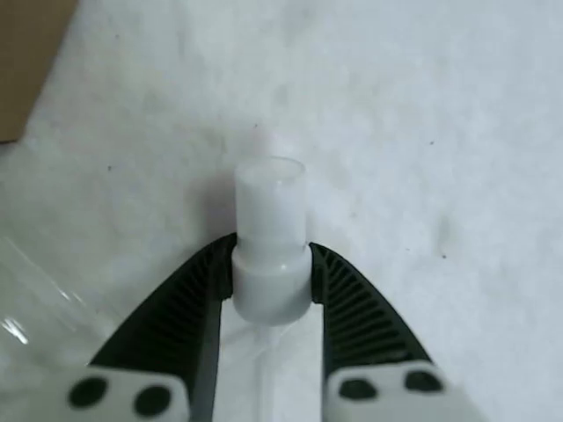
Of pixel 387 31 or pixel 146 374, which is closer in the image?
pixel 146 374

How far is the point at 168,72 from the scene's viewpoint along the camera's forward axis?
14.1 centimetres

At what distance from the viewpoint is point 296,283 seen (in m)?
0.120

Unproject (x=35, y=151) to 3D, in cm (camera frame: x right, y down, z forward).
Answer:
(-9.0, -2.1, 14.1)

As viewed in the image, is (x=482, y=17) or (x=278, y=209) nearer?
(x=278, y=209)

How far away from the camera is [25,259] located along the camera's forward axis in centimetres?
14.7

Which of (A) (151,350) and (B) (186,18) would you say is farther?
(B) (186,18)

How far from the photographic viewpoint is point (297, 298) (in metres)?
0.122

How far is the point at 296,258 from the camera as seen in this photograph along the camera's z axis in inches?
4.72

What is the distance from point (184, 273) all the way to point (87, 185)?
6.0 cm

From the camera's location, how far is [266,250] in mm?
116

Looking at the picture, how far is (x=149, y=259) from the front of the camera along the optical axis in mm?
151

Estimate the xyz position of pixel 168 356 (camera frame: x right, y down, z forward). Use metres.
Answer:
(-0.026, 0.032, 0.087)

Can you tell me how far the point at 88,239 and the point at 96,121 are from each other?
43mm

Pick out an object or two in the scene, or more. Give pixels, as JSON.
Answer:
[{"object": "table", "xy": [440, 105]}]

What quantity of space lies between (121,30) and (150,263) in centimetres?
8.3

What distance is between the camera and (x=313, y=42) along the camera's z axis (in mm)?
145
